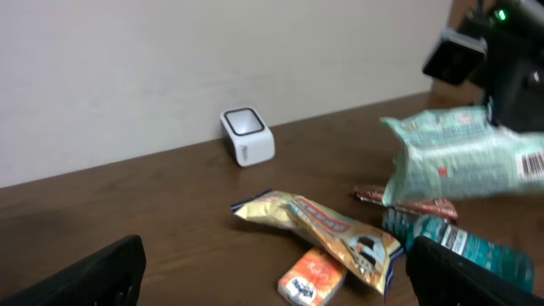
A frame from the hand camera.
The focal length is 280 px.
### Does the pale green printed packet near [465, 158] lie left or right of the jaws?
Right, I think.

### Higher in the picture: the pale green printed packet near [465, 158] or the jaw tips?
The pale green printed packet near [465, 158] is higher in the picture.

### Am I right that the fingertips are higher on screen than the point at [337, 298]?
Yes.

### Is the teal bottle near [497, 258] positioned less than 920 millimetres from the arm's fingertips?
yes

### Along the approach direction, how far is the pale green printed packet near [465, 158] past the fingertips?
The pale green printed packet near [465, 158]: 10 centimetres.

